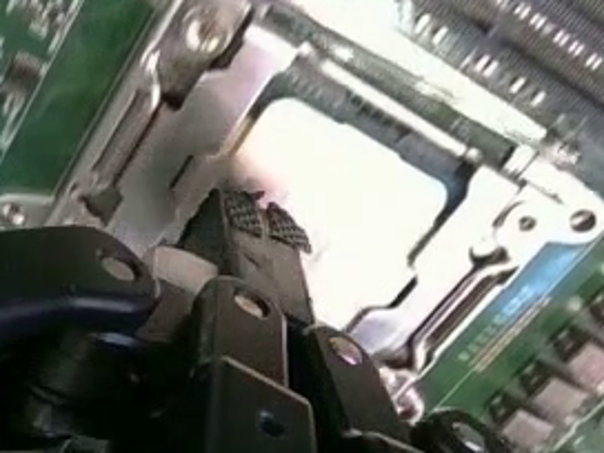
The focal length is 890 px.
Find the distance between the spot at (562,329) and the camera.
Roughly 190 mm
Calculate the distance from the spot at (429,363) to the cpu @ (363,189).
Roughly 44 mm
